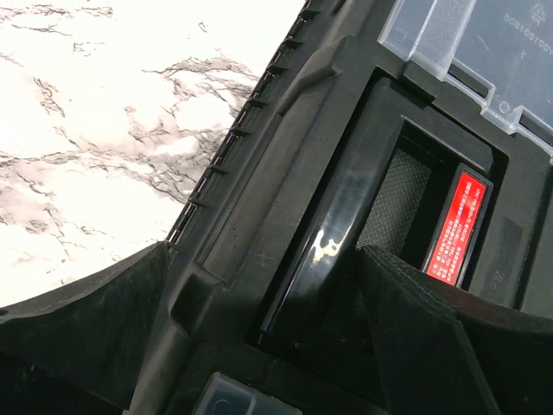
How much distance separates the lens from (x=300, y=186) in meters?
0.14

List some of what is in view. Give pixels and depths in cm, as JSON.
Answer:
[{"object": "glossy black bar", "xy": [328, 243], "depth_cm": 13.4}, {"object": "red label", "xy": [458, 226], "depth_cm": 15.4}]

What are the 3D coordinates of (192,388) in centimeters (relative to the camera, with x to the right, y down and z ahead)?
(-3.0, 6.1, 11.6)

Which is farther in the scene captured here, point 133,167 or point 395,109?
point 133,167

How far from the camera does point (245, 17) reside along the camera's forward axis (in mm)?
362

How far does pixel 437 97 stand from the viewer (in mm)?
158

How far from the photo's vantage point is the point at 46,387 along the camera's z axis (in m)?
0.07

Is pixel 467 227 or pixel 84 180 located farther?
pixel 84 180

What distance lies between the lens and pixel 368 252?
13.3cm

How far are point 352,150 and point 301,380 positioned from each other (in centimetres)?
9.3

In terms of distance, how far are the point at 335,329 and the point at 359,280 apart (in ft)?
0.08

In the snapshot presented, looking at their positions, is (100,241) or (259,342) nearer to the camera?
(259,342)

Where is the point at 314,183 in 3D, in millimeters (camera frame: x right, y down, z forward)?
(14, -11, 138)

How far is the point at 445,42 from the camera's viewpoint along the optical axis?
160mm

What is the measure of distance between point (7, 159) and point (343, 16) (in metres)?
0.29

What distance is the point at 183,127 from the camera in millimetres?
326

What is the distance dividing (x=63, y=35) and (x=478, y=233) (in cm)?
37.2

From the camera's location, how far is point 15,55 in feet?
0.97
